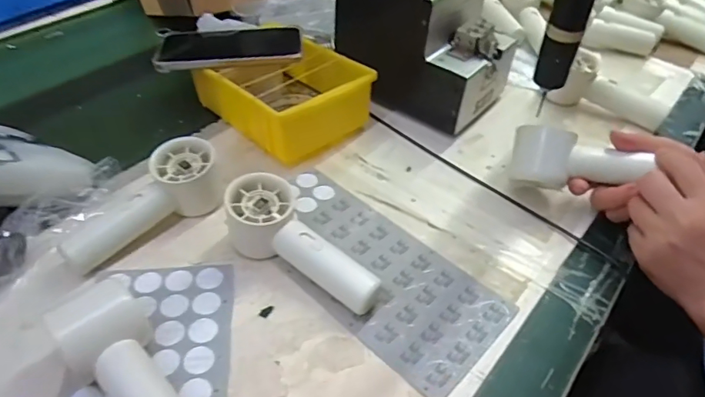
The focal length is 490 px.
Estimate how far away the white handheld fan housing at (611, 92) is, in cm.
59.5
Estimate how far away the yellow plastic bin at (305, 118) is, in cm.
56.4
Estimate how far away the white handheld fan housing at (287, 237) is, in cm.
41.1
